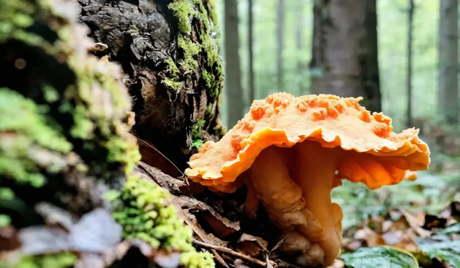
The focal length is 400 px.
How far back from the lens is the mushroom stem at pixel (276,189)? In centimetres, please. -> Roughly 20.0 cm.
